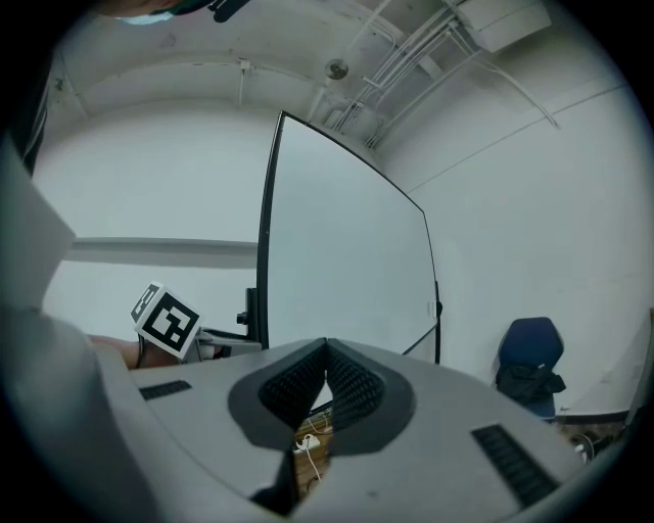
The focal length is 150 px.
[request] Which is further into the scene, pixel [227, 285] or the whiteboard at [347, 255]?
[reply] pixel [227, 285]
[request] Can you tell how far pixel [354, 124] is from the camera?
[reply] approx. 155.0 centimetres
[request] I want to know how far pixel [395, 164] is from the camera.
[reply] approx. 165.2 centimetres
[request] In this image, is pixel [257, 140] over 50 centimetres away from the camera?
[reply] yes
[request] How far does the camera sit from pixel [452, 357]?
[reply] approx. 102.9 centimetres
